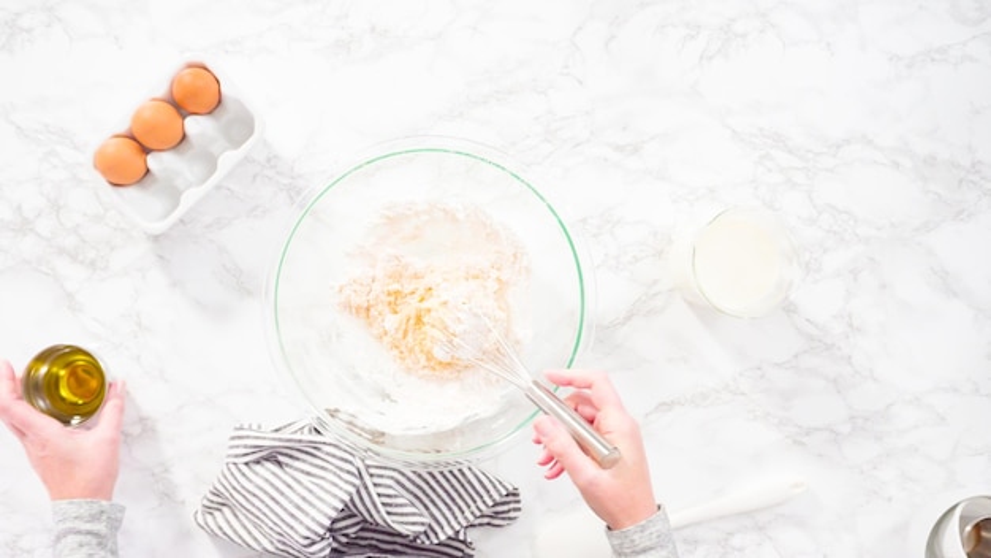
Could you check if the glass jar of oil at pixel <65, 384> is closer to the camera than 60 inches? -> yes
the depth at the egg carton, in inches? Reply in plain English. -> Seen from the camera, the egg carton lies at a depth of 42 inches.
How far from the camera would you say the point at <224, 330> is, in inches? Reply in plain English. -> From the viewpoint of this photo, the point at <224, 330> is 44 inches away.
